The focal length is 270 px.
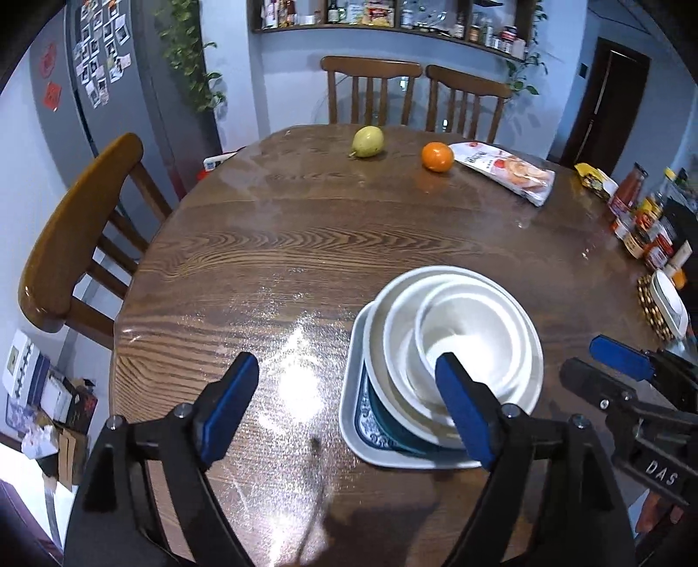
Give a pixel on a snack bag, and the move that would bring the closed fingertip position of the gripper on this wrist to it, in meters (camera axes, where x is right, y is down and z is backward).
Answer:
(506, 172), offset (0.287, -0.242, -0.269)

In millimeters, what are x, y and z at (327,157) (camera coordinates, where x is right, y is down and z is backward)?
(-42, -238, -455)

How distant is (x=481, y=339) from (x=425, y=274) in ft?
0.222

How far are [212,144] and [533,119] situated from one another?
6.037 ft

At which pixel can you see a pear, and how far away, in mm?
(367,141), 421 mm

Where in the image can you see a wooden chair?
(79, 227)

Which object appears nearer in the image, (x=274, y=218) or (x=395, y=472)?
(x=395, y=472)

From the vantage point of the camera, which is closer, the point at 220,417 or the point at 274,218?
the point at 220,417

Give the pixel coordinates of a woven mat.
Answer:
(650, 308)

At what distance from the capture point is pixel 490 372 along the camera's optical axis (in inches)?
6.66

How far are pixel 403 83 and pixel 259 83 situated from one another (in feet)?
2.316

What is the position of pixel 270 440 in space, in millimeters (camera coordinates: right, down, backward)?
(-65, 126, -185)

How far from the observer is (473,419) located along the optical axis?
0.249 feet

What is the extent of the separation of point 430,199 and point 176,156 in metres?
1.096

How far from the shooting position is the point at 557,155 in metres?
2.425

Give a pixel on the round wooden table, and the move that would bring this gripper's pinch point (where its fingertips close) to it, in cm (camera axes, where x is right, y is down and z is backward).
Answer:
(284,244), offset (-8.0, -8.4, -18.5)

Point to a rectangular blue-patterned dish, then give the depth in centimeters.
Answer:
[362,419], 19.2 centimeters

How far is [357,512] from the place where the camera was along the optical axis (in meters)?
0.151

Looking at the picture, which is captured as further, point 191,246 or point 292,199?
point 292,199

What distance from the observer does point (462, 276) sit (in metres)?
0.196

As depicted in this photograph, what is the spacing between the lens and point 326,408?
0.674 ft

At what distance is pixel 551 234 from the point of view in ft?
1.180

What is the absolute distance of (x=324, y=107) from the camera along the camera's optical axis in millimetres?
1191
